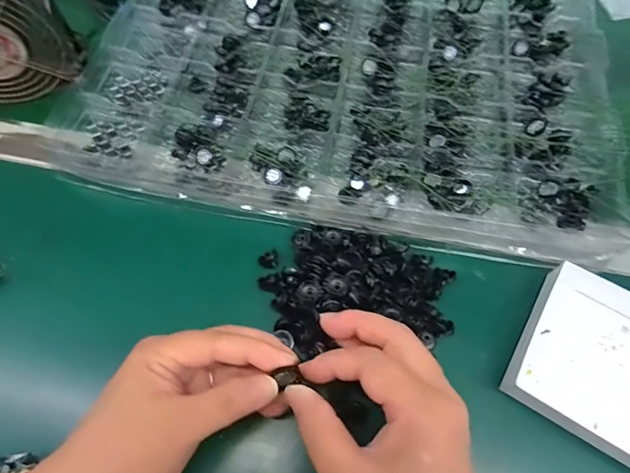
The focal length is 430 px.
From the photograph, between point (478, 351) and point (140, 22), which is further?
point (140, 22)

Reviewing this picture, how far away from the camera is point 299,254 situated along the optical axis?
319mm

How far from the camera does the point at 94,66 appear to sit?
0.380m

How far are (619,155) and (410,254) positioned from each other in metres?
0.177

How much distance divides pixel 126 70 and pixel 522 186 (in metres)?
0.353

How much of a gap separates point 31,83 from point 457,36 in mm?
401

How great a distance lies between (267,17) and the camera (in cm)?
42.4

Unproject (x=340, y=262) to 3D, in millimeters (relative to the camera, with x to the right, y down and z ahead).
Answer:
(19, 19, 313)

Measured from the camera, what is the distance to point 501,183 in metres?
0.337

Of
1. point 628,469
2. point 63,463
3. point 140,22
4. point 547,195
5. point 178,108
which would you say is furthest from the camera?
point 140,22

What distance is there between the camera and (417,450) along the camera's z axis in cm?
17.6

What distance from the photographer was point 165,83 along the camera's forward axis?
0.385 metres

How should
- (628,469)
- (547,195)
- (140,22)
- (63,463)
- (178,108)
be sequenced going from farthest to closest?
(140,22), (178,108), (547,195), (628,469), (63,463)

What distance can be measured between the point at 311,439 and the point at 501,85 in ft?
1.103

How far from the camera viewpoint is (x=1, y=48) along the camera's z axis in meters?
0.360

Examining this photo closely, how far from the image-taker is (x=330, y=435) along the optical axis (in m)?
0.198

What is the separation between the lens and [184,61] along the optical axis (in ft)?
1.307

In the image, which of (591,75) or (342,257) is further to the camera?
(591,75)

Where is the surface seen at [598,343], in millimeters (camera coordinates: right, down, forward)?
(198, 75, 301)

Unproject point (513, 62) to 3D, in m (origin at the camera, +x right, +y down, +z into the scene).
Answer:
(0.179, -0.156, 0.393)

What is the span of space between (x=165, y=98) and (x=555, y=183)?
327 millimetres

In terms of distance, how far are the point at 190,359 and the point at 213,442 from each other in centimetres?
10.7

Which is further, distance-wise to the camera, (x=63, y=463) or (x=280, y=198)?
(x=280, y=198)
